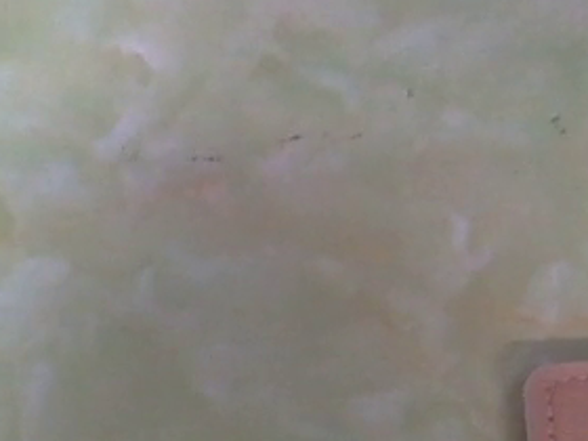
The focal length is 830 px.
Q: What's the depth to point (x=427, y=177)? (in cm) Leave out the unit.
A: 16.1
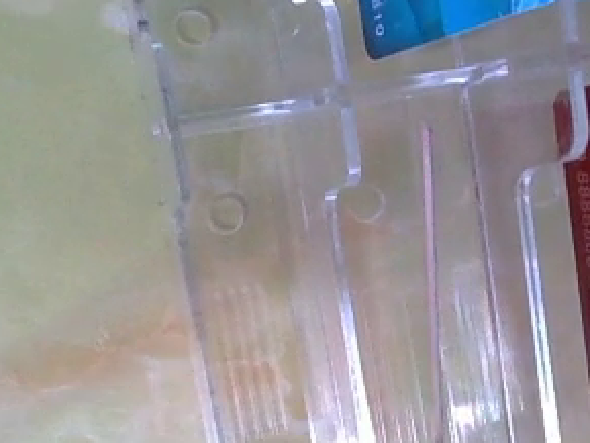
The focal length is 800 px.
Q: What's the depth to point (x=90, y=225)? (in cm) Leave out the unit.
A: 16.3
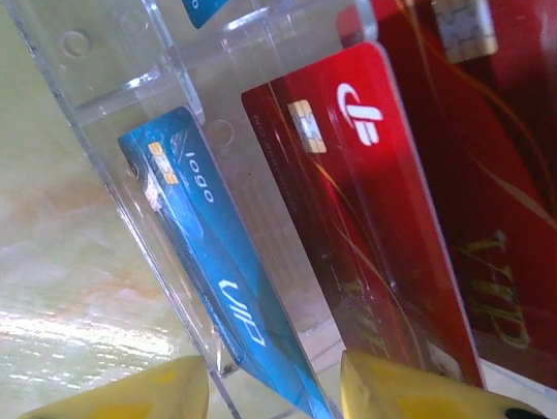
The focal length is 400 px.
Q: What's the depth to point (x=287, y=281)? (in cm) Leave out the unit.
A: 14.2
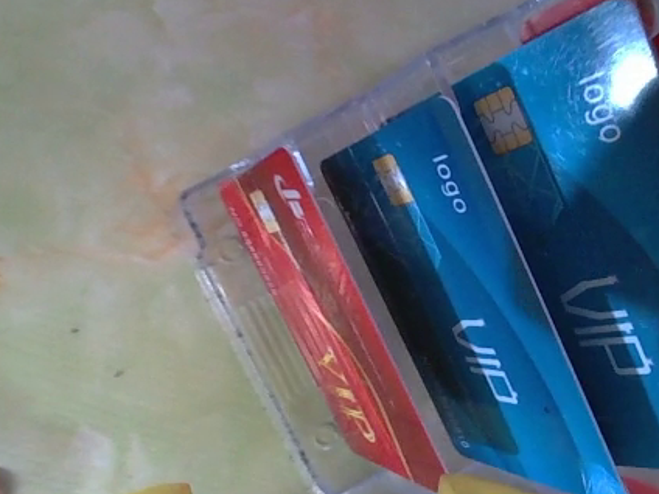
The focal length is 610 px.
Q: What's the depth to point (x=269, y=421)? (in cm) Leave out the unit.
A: 17.6
